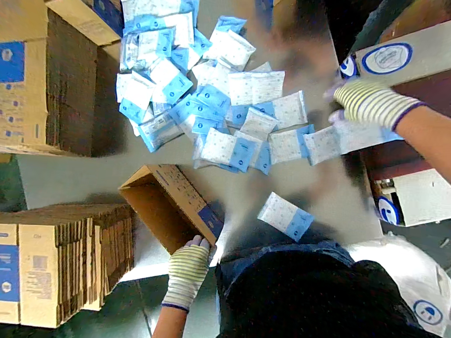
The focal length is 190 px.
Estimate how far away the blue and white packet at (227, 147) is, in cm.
53.4
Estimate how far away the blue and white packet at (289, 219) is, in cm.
54.1
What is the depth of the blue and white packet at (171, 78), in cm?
57.7
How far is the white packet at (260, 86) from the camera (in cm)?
52.1
